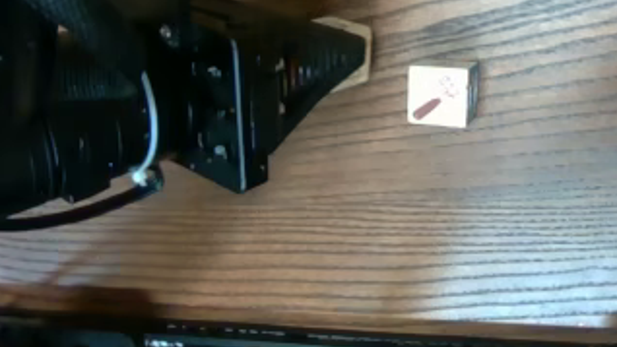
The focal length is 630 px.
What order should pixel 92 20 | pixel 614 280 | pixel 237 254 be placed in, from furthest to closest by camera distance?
pixel 237 254, pixel 614 280, pixel 92 20

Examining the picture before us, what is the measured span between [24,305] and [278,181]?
0.826 feet

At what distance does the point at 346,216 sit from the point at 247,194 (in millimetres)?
67

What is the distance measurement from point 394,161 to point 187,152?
138mm

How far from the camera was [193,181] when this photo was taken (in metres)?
0.426

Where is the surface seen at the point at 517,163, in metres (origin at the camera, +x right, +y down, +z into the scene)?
(0.114, -0.005, 0.330)

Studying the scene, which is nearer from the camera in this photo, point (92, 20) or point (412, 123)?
point (92, 20)

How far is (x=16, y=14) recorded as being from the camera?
0.522 ft

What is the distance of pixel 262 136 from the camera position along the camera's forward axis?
253 millimetres

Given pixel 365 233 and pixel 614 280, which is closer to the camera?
pixel 614 280

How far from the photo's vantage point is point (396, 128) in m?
0.355

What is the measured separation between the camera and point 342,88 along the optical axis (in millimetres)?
358

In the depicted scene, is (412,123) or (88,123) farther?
(412,123)

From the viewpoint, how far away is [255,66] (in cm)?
23.9

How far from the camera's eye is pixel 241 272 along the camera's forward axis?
43.1cm

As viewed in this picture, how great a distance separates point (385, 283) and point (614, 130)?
6.48 inches

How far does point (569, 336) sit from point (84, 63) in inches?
11.27

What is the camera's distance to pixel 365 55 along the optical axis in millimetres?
318

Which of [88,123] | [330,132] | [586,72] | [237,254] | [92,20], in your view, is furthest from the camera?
[237,254]

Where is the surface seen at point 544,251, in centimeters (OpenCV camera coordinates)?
(13.2, 4.4, 33.8)

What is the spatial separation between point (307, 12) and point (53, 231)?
25.9cm

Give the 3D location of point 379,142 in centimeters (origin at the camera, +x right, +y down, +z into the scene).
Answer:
(4.2, -1.8, 36.2)

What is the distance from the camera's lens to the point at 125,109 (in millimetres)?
234
